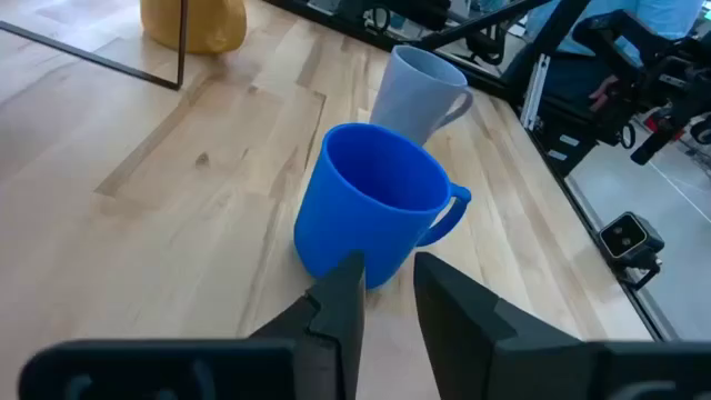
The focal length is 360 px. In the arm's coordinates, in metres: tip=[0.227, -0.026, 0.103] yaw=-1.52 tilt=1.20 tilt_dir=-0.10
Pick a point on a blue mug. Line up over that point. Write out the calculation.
Blue mug: pixel (381, 189)
Spot straight below the gripper: below the picture
Error right in the picture: about 0.044 m
Error up in the picture: about 0.158 m
Picture right, in the arm's axes = (cos(yaw), sin(yaw)) = (cos(-1.52), sin(-1.52)) = (0.051, -0.999)
Picture up, in the arm's axes = (-sin(yaw), cos(yaw)) = (0.999, 0.051)
Move = error right * picture right + error up * picture up = 0.044 * (0.051, -0.999) + 0.158 * (0.999, 0.051) = (0.160, -0.036) m
New position = tip + move = (0.227, -0.026) + (0.160, -0.036) = (0.387, -0.062) m
Length of the move = sqrt(0.160^2 + (-0.036)^2) = 0.164 m
Already lined up (within 0.02 m)? 0.164 >= 0.02, so no
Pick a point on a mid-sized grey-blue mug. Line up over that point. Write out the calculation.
Mid-sized grey-blue mug: pixel (423, 85)
Spot straight below the gripper: below the picture
Error right in the picture: about 0.092 m
Error up in the picture: about 0.324 m
Picture right, in the arm's axes = (cos(yaw), sin(yaw)) = (cos(-1.52), sin(-1.52)) = (0.051, -0.999)
Picture up, in the arm's axes = (-sin(yaw), cos(yaw)) = (0.999, 0.051)
Move = error right * picture right + error up * picture up = 0.092 * (0.051, -0.999) + 0.324 * (0.999, 0.051) = (0.328, -0.075) m
New position = tip + move = (0.227, -0.026) + (0.328, -0.075) = (0.555, -0.101) m
Length of the move = sqrt(0.328^2 + (-0.075)^2) = 0.336 m
Already lined up (within 0.02 m)? 0.336 >= 0.02, so no
